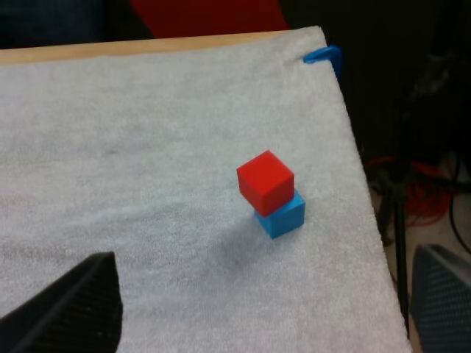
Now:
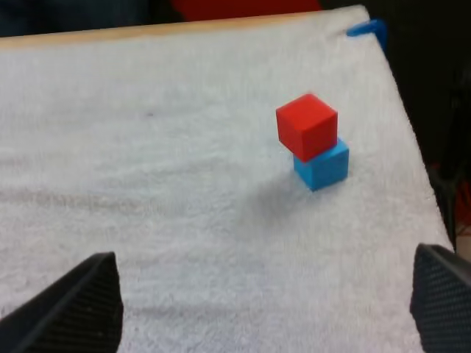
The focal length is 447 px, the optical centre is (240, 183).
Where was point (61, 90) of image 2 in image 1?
[19, 122]
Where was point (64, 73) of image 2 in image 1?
[21, 102]
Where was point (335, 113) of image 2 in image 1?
[292, 174]
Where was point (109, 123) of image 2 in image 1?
[71, 162]
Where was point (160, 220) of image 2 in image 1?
[128, 272]
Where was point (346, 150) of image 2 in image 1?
[303, 203]
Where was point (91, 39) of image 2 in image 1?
[47, 61]
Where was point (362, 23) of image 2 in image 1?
[319, 50]
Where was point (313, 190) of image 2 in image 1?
[272, 237]
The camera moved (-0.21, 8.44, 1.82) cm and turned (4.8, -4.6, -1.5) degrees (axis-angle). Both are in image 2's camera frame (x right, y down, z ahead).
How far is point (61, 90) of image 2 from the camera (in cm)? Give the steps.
In image 1: (19, 122)
Lens distortion: small
Corrected for the turn = (19, 122) rotated by (-4.8, 4.6, 1.5) degrees = (65, 156)
Disparity in y = 156 − 90 = 66 px
Pixels from centre = 156 − 183 = -27 px
Depth = (focal length × move down − pixels from centre × move ahead) ÷ disparity = (447 × 8.44 − (-27) × 1.82) ÷ 66 = (3772.68 − (-49.14)) ÷ 66 = 3821.82 ÷ 66 = 57.9 cm
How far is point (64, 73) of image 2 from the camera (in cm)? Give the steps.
In image 1: (21, 102)
Lens distortion: small
Corrected for the turn = (21, 102) rotated by (-4.8, 4.6, 1.5) degrees = (68, 137)
Disparity in y = 137 − 73 = 64 px
Pixels from centre = 137 − 183 = -46 px
Depth = (focal length × move down − pixels from centre × move ahead) ÷ disparity = (447 × 8.44 − (-46) × 1.82) ÷ 64 = (3772.68 − (-83.72)) ÷ 64 = 3856.4 ÷ 64 = 60.3 cm
